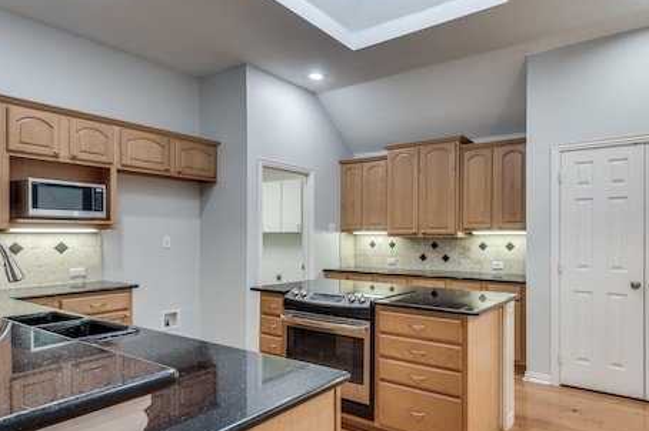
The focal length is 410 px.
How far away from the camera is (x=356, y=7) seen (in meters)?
3.83

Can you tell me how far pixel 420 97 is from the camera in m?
4.74

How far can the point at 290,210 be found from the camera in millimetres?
5490

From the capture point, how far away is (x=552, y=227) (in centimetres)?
342

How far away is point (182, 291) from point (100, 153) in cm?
154

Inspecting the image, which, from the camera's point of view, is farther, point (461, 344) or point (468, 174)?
point (468, 174)

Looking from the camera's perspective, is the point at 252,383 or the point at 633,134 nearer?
the point at 252,383

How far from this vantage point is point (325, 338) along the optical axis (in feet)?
9.08

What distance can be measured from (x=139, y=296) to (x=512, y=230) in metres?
3.78

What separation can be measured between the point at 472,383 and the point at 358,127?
389cm

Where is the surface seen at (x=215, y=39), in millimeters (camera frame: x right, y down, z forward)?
(-917, -1520, 3854)

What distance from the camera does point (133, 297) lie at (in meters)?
3.98

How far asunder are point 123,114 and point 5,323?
11.4 feet

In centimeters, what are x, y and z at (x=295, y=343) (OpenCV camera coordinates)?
(-19, 91, 293)

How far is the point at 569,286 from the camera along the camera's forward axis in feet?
10.9

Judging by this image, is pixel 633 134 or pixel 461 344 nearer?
pixel 461 344

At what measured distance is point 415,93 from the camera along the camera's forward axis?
471cm

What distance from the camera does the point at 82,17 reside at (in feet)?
12.0

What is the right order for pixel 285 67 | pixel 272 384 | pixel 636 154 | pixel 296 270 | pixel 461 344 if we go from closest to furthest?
1. pixel 272 384
2. pixel 461 344
3. pixel 636 154
4. pixel 285 67
5. pixel 296 270

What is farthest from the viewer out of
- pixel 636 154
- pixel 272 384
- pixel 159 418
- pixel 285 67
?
pixel 285 67

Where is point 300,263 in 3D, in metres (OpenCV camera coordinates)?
(-0.27, 0.60, 5.17)

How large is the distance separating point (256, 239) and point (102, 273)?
1.38 meters

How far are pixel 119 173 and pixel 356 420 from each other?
3.08 m
